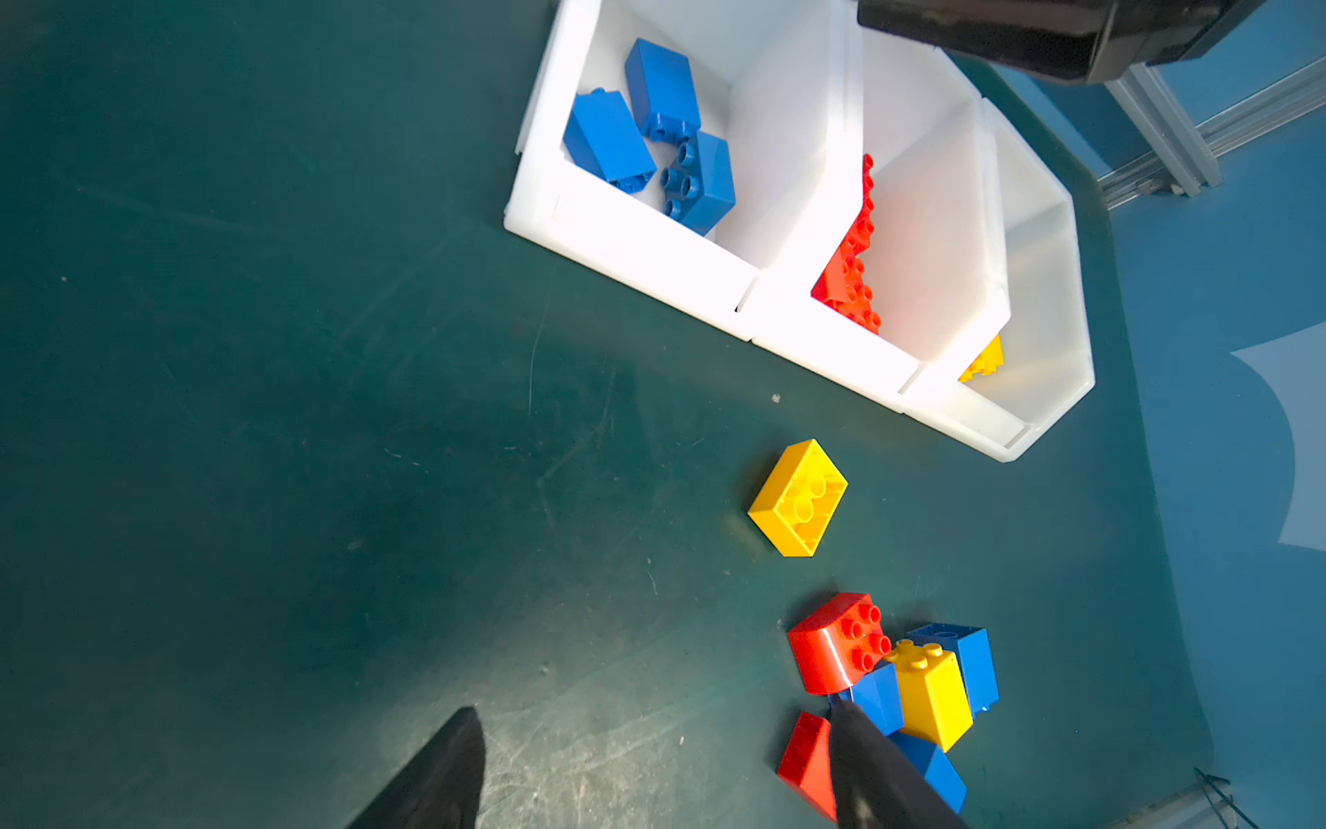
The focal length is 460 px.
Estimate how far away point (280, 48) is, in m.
0.166
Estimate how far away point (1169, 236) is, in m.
0.609
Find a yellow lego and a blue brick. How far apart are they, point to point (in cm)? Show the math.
Yellow lego: pixel (803, 490), depth: about 23.0 cm
Blue brick: pixel (660, 84), depth: about 22.7 cm
Offset in the image plane: about 19.9 cm
Depth offset = 23.0 - 22.7 = 0.3 cm
Total distance = sqrt(offset in the image plane^2 + depth offset^2) = sqrt(19.9^2 + 0.3^2) = 19.9 cm
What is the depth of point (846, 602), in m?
0.245
